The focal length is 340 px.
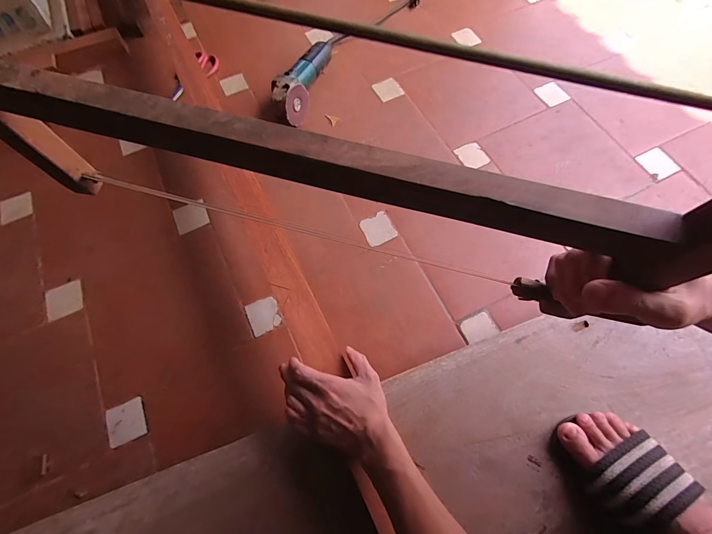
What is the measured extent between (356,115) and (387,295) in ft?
1.720

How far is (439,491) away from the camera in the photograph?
1.502 feet

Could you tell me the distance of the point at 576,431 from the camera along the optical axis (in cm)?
45.5

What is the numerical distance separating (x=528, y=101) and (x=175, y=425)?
1.106m

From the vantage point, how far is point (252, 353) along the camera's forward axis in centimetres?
66.6

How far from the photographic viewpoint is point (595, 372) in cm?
51.5

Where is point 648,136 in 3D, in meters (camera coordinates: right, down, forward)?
(0.718, -0.319, 0.831)

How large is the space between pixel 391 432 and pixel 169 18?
990 millimetres

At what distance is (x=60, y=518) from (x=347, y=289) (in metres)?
0.548

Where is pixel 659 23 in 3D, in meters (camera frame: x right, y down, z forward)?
(1.100, -0.883, 1.227)

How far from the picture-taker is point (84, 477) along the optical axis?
1.921 feet

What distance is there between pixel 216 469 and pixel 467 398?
374 millimetres

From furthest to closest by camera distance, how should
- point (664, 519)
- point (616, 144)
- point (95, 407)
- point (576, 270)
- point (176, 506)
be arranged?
point (616, 144), point (95, 407), point (176, 506), point (664, 519), point (576, 270)

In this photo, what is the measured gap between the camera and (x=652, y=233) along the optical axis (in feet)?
0.653

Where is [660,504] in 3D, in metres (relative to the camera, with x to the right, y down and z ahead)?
(0.347, 0.270, 0.385)

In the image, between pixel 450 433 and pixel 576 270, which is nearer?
pixel 576 270

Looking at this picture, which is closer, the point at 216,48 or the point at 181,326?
the point at 181,326

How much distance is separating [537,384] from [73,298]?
90.5 cm

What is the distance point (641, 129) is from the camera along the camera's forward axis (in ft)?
2.758

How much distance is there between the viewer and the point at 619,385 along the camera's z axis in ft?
1.652

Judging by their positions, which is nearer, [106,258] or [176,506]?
[176,506]

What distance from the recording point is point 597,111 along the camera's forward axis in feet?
2.822

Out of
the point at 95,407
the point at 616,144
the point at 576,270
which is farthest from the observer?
the point at 616,144
